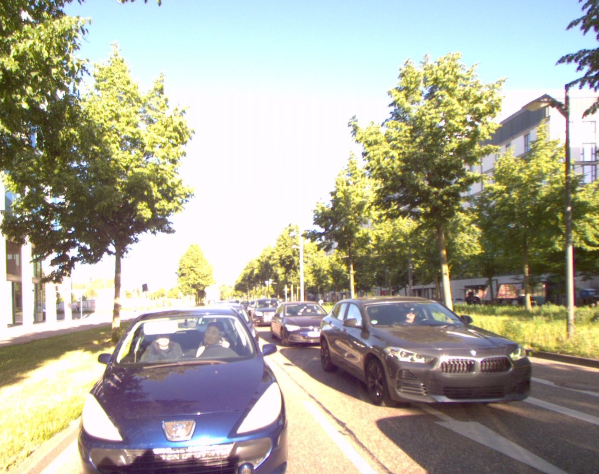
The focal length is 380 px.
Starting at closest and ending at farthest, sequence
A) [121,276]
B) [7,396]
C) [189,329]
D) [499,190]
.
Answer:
[189,329]
[7,396]
[121,276]
[499,190]

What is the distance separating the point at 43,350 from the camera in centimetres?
1135

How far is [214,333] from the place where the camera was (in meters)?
4.24

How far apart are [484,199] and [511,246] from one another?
413 cm

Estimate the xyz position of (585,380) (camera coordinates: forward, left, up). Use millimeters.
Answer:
(8098, -5152, -2735)

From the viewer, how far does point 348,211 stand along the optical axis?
2385 centimetres

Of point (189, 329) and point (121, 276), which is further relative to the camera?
point (121, 276)

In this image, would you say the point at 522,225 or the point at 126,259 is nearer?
the point at 126,259

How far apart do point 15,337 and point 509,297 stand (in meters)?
50.0

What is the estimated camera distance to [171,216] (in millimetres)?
13032

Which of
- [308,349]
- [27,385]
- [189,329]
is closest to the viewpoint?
[189,329]

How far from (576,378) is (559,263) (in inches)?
1345

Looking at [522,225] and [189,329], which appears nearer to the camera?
[189,329]

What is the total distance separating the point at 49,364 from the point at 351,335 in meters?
8.18

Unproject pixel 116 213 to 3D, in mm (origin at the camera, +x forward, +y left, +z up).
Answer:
(10967, 5520, 760)

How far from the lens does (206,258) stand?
63.2m

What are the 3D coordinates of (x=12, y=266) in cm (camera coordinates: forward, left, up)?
(2655, 2272, -197)

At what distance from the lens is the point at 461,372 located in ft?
15.7

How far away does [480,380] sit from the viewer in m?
4.99

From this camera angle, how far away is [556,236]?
26.1 m

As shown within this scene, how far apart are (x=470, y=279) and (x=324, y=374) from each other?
243 ft

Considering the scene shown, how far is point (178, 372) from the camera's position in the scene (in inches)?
161

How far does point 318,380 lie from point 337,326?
1.18 metres
